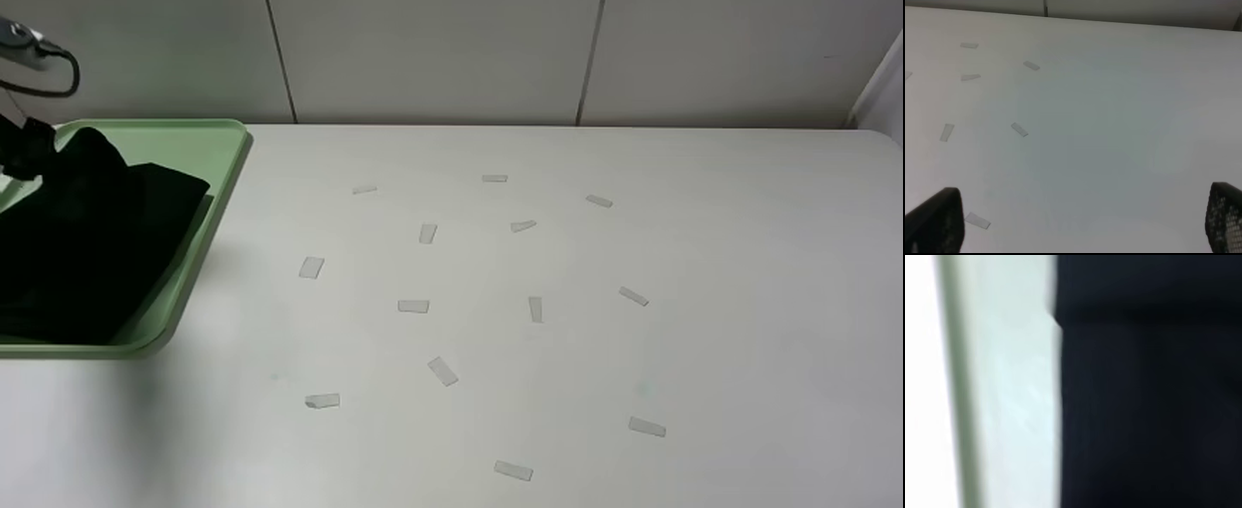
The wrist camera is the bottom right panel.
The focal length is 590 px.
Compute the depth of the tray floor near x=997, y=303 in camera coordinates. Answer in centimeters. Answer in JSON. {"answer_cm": 26}
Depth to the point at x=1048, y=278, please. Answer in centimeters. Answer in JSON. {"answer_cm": 25}
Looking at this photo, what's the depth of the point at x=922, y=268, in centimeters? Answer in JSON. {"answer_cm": 27}
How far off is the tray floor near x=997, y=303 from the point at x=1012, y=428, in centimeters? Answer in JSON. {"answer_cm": 6}
